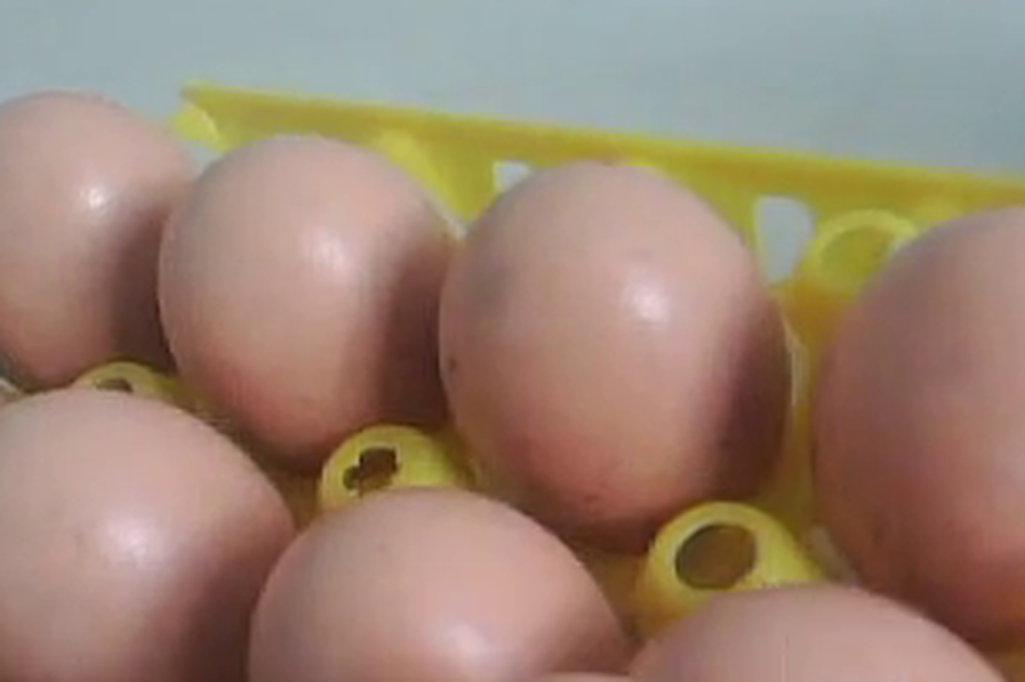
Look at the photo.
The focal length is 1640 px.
The camera defines the axes x right, y down, z forward. What's the position of the brown egg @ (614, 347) relative to it in millimeters? 11, -2, 185
